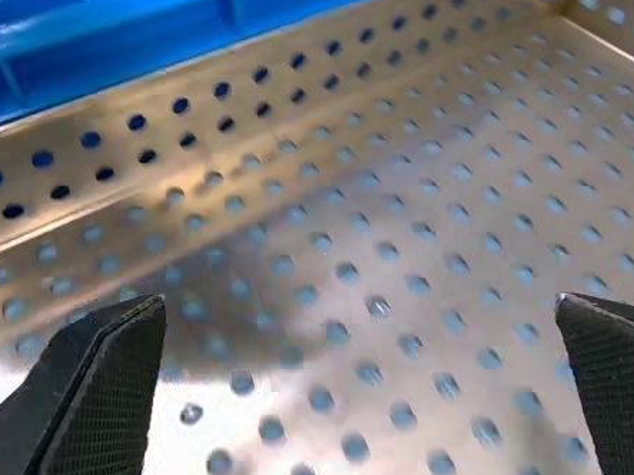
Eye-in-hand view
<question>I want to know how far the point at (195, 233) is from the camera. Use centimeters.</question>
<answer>Roughly 18.3 centimeters from the viewpoint.</answer>
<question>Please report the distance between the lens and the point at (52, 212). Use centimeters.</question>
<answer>Roughly 17.9 centimeters from the viewpoint.</answer>
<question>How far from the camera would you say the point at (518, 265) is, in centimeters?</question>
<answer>Estimated at 17.6 centimeters.</answer>
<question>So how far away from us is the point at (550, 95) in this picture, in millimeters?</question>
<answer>It's roughly 235 millimeters from the lens.</answer>
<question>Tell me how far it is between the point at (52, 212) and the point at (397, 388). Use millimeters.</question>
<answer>Somewhere around 120 millimeters.</answer>
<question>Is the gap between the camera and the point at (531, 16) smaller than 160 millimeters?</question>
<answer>nope</answer>
